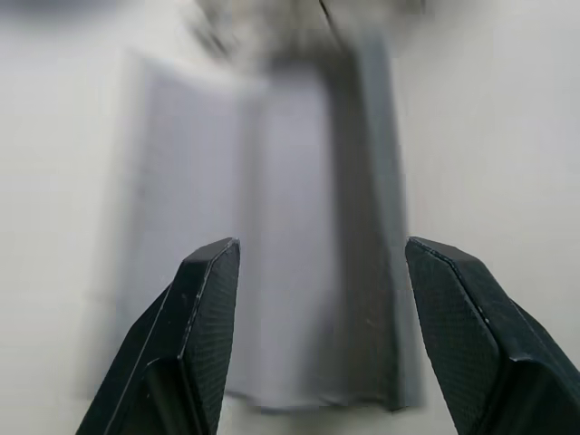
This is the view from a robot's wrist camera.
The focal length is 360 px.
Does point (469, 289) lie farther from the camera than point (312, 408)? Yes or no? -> no
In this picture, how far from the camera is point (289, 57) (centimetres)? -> ~18.7 cm
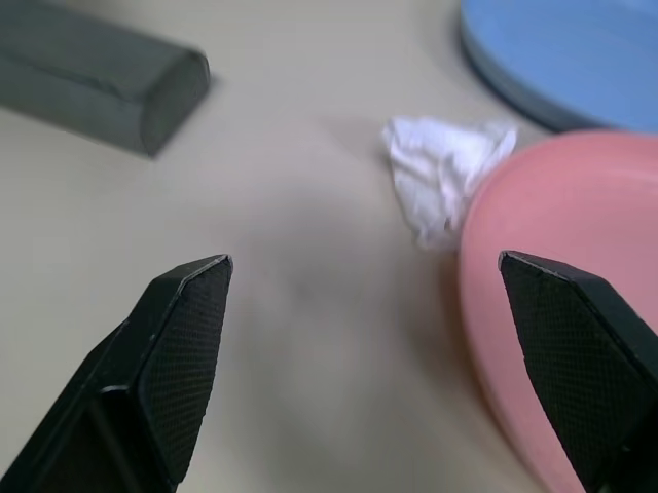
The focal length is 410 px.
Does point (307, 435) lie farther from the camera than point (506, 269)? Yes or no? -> yes
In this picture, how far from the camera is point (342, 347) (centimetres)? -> ~14.7 cm
